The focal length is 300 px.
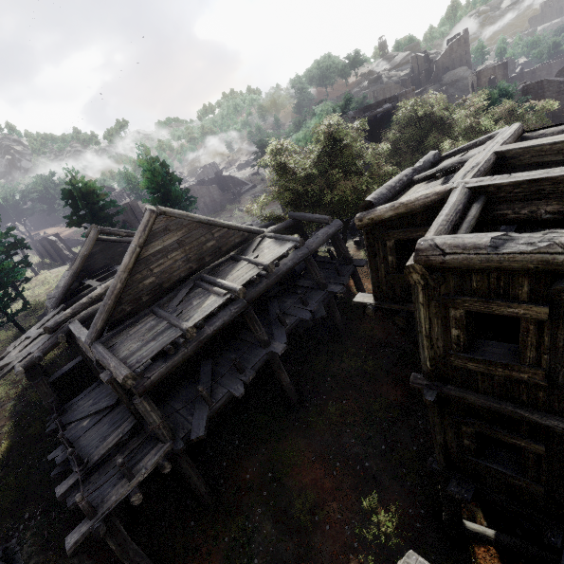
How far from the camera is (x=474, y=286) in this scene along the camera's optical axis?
184 inches

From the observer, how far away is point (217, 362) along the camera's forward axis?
12091 mm

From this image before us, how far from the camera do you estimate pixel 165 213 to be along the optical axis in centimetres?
1137

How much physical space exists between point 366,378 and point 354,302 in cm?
489

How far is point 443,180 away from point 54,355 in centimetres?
2451

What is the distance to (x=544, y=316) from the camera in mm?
4139

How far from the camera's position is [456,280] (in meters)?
4.81

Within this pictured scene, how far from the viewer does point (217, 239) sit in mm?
13061

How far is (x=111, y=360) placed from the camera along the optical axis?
8.98m

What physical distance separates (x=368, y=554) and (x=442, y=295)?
837cm

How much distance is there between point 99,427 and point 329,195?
14.3 m

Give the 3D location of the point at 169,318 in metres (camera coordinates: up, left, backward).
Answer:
(-1.27, 3.89, -10.31)

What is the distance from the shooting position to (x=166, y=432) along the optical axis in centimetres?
913

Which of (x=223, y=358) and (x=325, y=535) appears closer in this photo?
(x=325, y=535)

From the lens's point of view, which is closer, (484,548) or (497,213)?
(497,213)

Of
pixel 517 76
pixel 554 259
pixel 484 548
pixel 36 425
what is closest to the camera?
pixel 554 259

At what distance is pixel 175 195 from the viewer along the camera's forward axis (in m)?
27.7

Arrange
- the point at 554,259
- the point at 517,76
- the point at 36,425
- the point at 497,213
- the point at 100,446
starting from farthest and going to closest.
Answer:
the point at 517,76, the point at 36,425, the point at 100,446, the point at 497,213, the point at 554,259

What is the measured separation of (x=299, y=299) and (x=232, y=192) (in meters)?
50.2

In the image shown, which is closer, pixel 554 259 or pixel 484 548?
pixel 554 259

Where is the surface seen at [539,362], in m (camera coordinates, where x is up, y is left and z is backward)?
(-1.19, -3.79, -4.58)

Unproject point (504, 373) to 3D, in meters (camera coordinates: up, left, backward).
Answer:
(-1.47, -3.56, -4.96)

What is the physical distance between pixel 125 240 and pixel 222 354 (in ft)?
51.4
